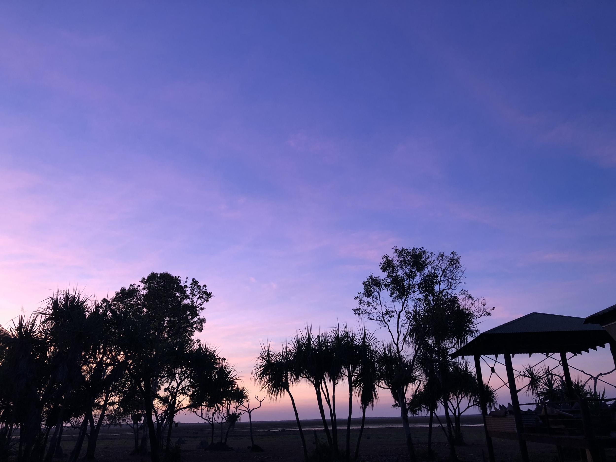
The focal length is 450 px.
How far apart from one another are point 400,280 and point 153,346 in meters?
14.7

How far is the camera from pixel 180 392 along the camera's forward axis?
24203 millimetres

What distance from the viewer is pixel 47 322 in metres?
20.1

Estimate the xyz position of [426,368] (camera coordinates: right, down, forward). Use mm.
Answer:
(6606, 7640, 24969)

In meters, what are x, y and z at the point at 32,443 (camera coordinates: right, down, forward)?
(-10.72, 8.28, 17.47)

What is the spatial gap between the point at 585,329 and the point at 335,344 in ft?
38.8

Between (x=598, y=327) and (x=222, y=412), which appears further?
(x=222, y=412)

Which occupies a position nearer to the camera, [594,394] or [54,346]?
[594,394]

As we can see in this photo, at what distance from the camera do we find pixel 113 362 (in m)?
21.4

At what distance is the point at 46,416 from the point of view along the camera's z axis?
20.7 meters

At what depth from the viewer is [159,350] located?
22.6 meters

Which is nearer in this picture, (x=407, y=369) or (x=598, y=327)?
(x=598, y=327)

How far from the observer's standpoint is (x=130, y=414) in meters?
33.2

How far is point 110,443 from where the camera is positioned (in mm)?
54750

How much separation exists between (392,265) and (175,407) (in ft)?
48.8

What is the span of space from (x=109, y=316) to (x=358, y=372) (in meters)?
13.0

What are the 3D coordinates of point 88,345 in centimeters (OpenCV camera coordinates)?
(-978, 511, 2005)

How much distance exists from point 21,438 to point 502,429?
18.9 metres

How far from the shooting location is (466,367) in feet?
97.1

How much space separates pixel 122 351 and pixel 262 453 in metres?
18.1

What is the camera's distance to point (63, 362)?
19.1 metres

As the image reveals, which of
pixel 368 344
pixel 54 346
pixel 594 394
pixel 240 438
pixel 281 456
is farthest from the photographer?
pixel 240 438

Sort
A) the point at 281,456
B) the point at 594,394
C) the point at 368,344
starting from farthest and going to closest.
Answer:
the point at 281,456 → the point at 368,344 → the point at 594,394
